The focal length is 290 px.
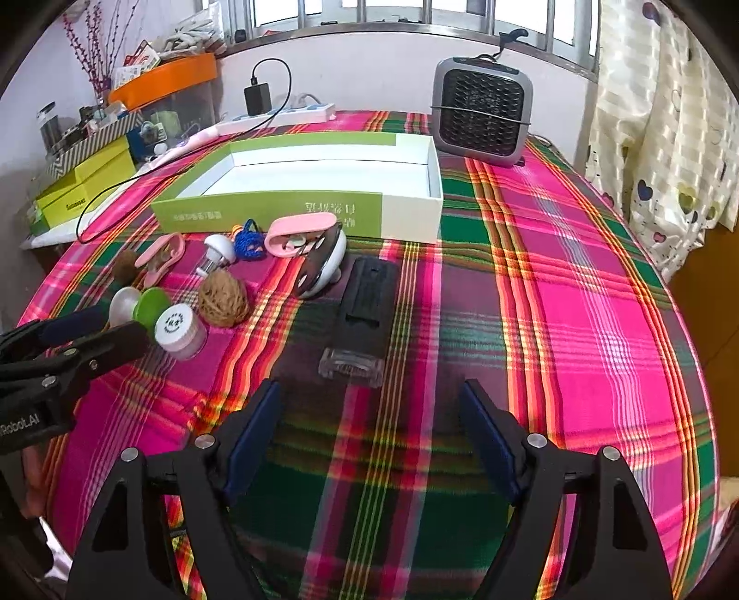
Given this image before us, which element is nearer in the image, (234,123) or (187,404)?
(187,404)

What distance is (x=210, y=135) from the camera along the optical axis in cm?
40.2

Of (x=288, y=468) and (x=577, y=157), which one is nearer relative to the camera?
(x=288, y=468)

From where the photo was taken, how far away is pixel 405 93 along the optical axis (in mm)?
488

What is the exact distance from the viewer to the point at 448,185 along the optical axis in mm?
247

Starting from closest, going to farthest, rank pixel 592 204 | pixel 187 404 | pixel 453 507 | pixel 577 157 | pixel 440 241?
pixel 453 507 < pixel 187 404 < pixel 440 241 < pixel 592 204 < pixel 577 157

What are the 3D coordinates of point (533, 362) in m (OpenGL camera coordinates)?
(0.085, -0.027, -0.127)

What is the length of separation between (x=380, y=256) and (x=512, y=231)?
11.3cm

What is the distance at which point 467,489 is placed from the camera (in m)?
0.09

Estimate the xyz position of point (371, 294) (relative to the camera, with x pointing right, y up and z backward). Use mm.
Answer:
(2, 7, -131)

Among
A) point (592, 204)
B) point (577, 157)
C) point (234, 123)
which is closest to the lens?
point (592, 204)

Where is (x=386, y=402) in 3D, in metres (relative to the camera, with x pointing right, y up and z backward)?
(0.008, -0.040, -0.118)

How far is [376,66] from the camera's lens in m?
0.45

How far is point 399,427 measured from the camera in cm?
11.1

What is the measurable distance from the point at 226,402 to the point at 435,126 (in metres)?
0.34

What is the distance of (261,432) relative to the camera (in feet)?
0.29

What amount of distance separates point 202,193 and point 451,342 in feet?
0.93

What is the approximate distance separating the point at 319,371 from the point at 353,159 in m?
0.25

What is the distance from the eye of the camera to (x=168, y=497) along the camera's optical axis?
8.2 centimetres

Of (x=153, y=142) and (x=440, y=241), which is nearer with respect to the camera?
(x=440, y=241)

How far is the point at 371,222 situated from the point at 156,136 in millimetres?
649

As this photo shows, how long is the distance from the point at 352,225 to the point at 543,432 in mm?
164

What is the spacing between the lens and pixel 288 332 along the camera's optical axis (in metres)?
0.14
